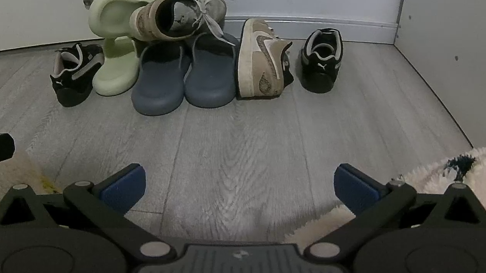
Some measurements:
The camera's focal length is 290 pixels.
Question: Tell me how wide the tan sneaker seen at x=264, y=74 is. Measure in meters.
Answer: 0.086 meters

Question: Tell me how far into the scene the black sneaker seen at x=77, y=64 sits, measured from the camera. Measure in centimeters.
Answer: 54.2 centimeters

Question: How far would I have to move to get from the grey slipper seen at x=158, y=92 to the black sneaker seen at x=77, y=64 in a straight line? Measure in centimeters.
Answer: 22.0 centimeters

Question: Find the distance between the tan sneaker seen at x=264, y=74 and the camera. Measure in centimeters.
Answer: 47.8 centimeters

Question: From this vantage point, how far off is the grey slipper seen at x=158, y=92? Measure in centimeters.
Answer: 49.8 centimeters

